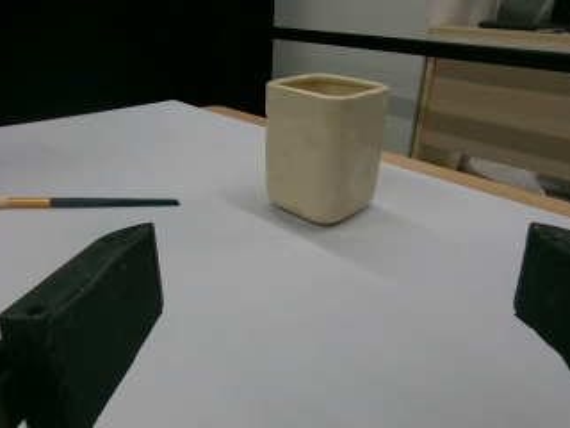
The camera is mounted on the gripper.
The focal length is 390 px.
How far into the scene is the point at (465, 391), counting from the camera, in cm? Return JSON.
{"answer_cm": 18.2}
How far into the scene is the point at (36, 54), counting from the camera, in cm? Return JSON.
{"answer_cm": 117.9}
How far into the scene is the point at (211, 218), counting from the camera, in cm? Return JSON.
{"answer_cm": 33.3}
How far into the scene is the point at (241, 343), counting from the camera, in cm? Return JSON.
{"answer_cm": 21.0}
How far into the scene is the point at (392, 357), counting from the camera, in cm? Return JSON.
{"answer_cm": 20.1}
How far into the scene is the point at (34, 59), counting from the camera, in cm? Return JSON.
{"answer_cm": 117.8}
